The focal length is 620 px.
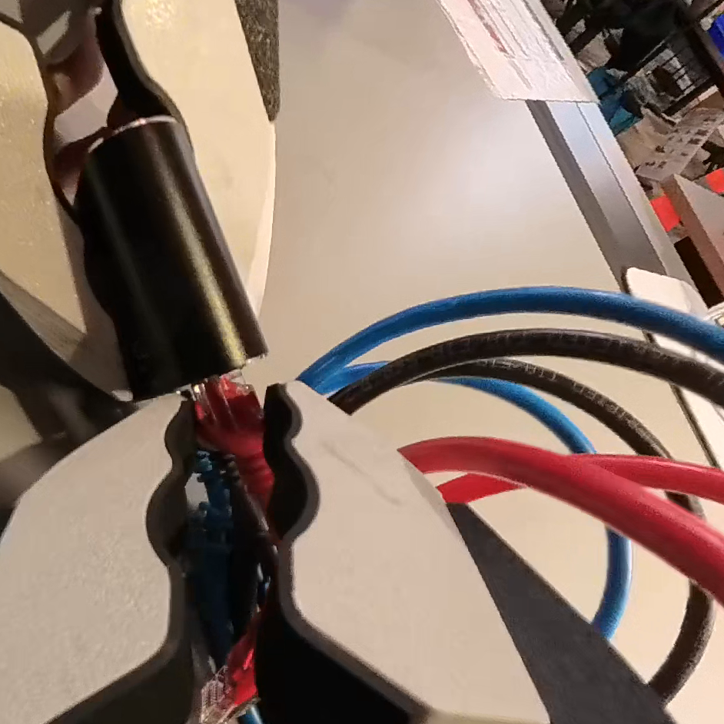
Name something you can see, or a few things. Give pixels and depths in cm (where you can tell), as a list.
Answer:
- red cord (698, 524)
- printed sheet (499, 13): 67.2 cm
- blue connector (211, 508): 14.2 cm

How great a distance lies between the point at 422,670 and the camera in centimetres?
6.9

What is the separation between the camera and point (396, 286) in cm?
32.5

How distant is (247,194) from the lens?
15.1 cm

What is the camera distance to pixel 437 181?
1.353 ft

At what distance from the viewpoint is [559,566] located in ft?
1.006

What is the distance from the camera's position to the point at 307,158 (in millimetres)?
323

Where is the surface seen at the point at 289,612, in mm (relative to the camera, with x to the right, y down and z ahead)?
(-9, 31, 73)

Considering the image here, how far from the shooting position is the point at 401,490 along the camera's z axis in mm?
99

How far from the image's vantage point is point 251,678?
0.134 meters
